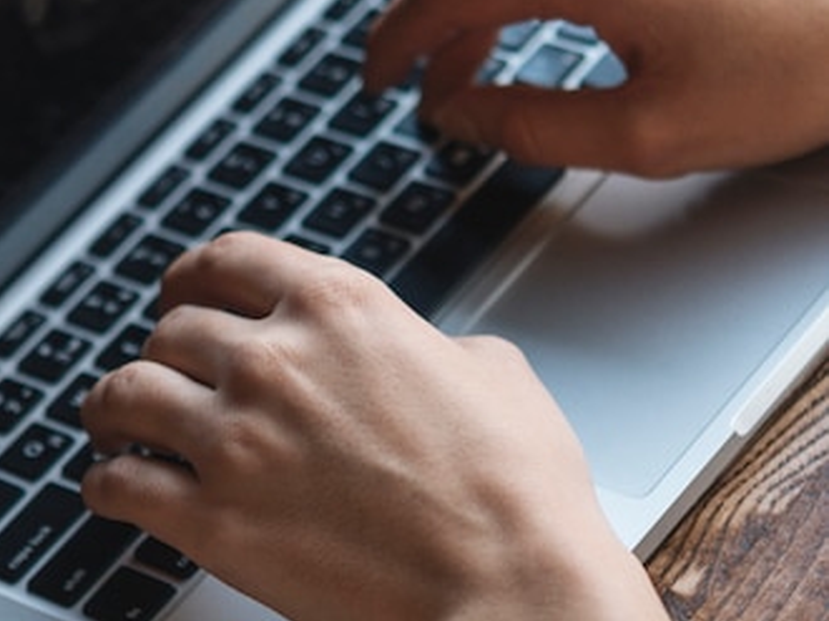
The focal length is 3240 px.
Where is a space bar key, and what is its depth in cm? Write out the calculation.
Location: (471, 235)
Edge pixels: (405, 300), (561, 169)
Size in the image = sqrt((561 - 405)^2 + (300 - 169)^2) = 204 px
True size ≈ 4.9 cm
Distance from the camera = focal length * true size / size in the image = 3240 * 4.9 / 204 = 77.8 cm
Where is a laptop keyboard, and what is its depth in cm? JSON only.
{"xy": [111, 295], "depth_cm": 80.1}
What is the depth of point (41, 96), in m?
0.838
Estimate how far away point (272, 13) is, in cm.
87.5
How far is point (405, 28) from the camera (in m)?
0.799
